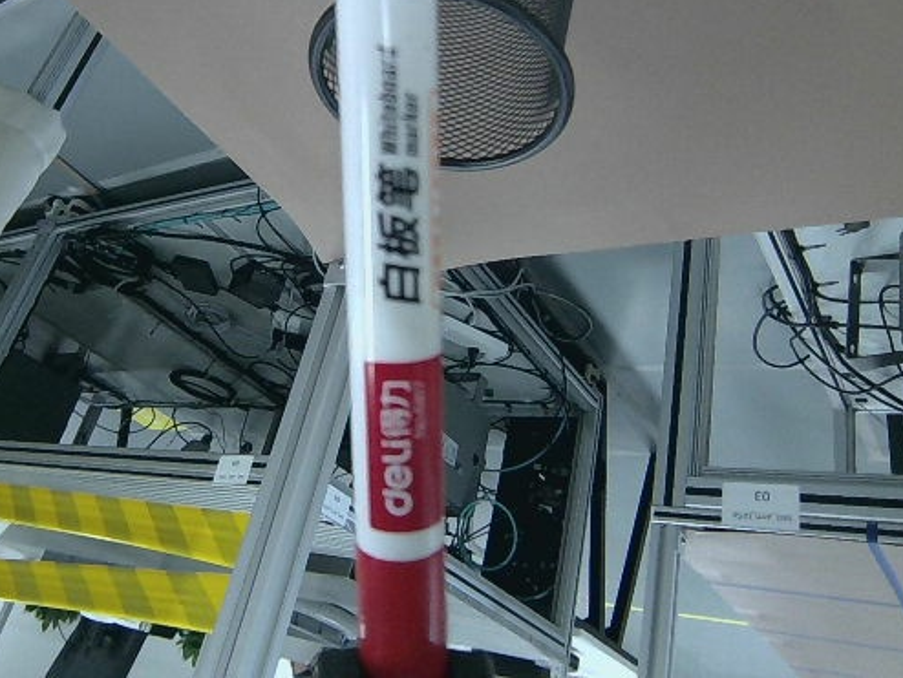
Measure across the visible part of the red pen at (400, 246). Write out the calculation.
Real size ≈ 1.2 cm
Edge pixels: (344, 248), (431, 246)
Size in pixels = √((431 - 344)² + (248 - 246)²) = 87 px
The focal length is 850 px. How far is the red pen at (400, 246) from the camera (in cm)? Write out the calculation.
Distance = focal length × real size / size in pixels = 850 × 1.2 / 87 = 11.7 cm
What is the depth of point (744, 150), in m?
0.419
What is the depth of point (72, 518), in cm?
175.8
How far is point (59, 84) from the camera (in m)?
1.163
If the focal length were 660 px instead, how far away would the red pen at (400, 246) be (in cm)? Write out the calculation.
Distance = focal length × real size / size in pixels = 660 × 1.2 / 87 = 9.1 cm
